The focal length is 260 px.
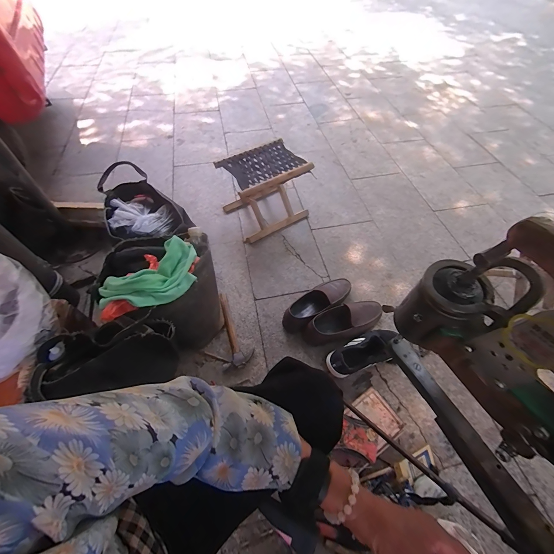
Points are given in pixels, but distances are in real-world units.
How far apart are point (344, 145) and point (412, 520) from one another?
1567 millimetres

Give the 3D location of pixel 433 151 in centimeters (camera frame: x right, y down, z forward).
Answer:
(85.9, -68.5, 143.5)

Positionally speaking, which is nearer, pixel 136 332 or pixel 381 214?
pixel 136 332

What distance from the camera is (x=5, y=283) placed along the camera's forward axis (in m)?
0.574

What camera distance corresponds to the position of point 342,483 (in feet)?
0.954

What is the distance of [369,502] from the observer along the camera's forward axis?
283 mm

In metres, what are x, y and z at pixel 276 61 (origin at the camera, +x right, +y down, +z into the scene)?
(-0.007, -1.697, 2.060)

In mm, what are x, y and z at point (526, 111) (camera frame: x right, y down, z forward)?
(1601, -1061, 1679)

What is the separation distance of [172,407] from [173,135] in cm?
168.6

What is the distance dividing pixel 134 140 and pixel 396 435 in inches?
73.47

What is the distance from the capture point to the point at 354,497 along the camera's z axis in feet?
0.909

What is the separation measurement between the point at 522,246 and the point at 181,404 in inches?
12.39

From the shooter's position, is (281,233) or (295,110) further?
(295,110)

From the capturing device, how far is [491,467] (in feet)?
1.000

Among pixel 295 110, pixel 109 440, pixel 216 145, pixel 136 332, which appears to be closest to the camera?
pixel 109 440

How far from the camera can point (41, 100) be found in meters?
1.096

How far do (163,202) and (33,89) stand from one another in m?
0.767

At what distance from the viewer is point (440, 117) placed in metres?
1.631

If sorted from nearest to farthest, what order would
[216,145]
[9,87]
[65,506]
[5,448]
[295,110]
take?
[5,448]
[65,506]
[9,87]
[216,145]
[295,110]

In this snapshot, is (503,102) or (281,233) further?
(503,102)

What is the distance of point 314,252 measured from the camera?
3.453 feet

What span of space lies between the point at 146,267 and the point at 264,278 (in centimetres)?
41.3

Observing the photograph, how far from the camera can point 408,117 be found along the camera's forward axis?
1.603 metres
